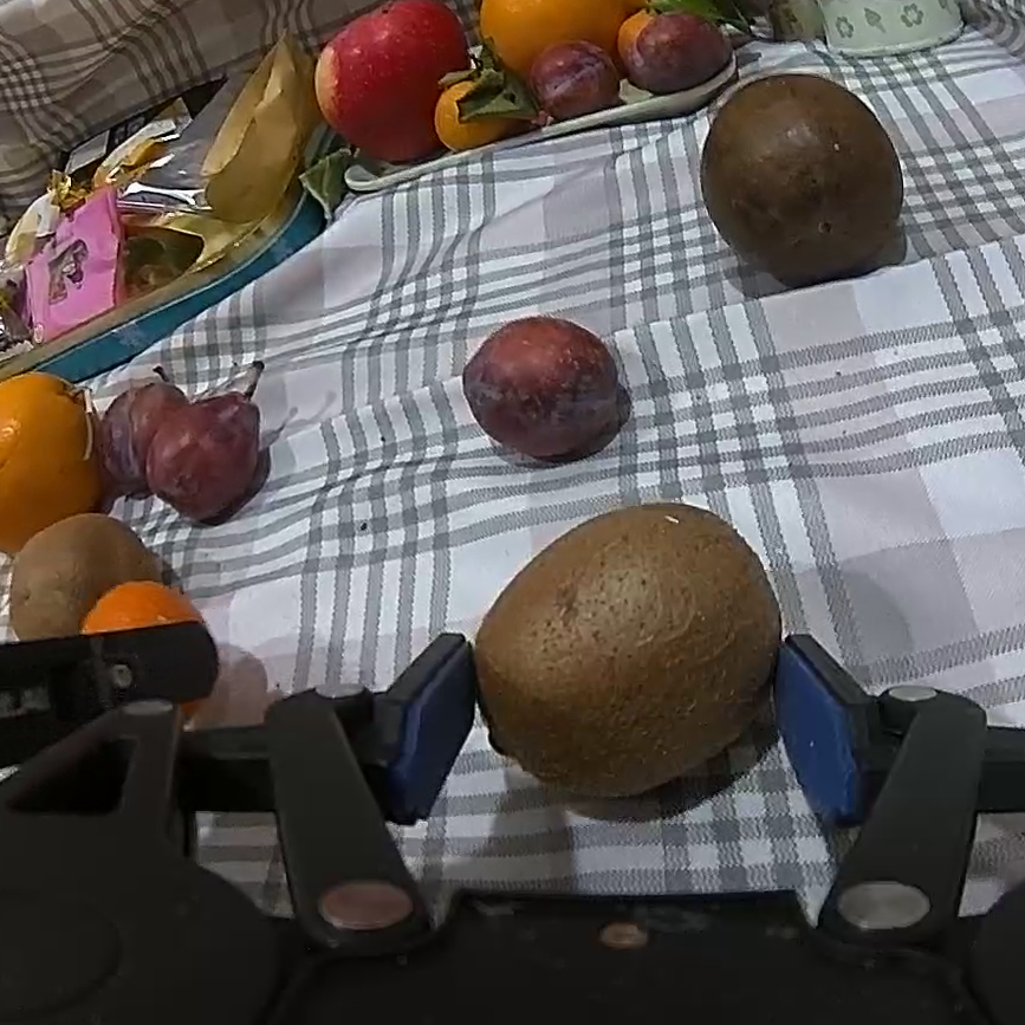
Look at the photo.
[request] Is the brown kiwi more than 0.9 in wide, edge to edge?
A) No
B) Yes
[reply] B
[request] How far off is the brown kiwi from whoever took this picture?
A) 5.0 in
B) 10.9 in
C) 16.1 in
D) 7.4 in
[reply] A
